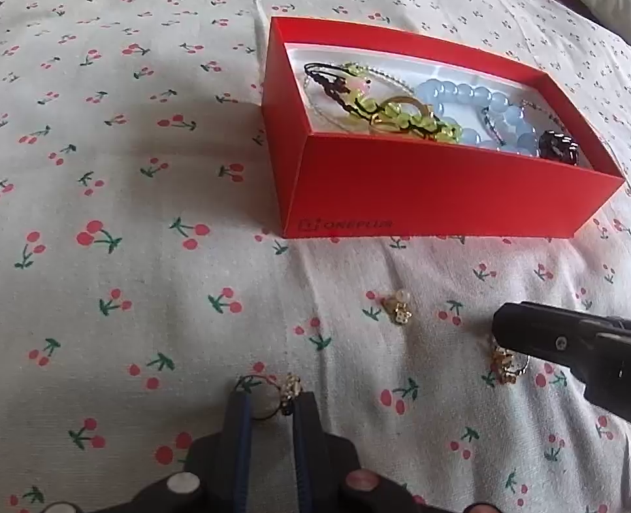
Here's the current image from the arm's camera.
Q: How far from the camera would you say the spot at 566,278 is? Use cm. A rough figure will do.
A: 19 cm
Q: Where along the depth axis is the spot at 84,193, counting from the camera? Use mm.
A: 148 mm
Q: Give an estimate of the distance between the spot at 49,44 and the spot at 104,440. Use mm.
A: 270 mm
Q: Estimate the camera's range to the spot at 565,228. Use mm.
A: 198 mm
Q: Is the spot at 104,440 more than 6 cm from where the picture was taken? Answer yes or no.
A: Yes
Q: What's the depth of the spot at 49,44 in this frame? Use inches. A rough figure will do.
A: 8 in
